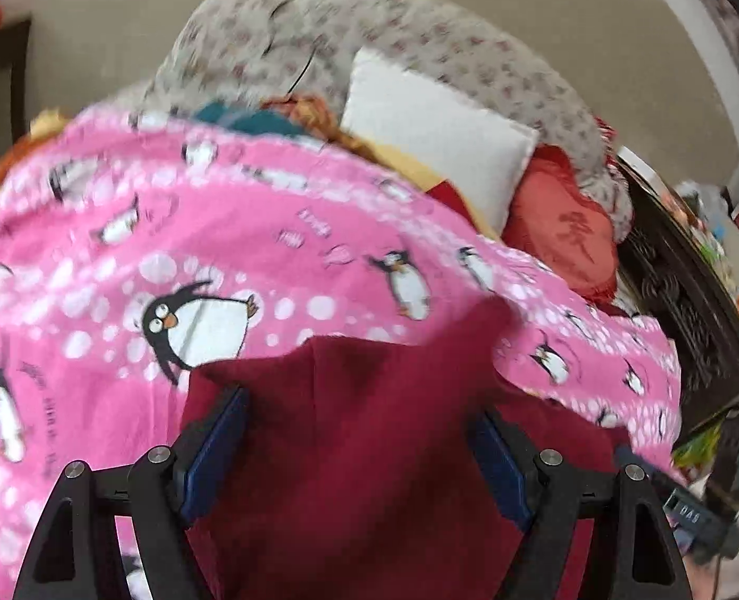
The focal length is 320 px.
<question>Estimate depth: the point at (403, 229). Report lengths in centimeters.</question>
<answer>About 22.6 cm</answer>
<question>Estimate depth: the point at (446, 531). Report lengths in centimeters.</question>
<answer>About 11.1 cm</answer>
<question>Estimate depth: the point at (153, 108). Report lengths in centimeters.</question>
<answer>About 42.5 cm</answer>
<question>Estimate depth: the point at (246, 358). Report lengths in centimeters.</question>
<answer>About 12.8 cm</answer>
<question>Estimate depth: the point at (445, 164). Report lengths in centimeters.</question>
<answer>About 52.3 cm</answer>
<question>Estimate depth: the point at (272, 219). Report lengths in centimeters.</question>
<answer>About 17.2 cm</answer>
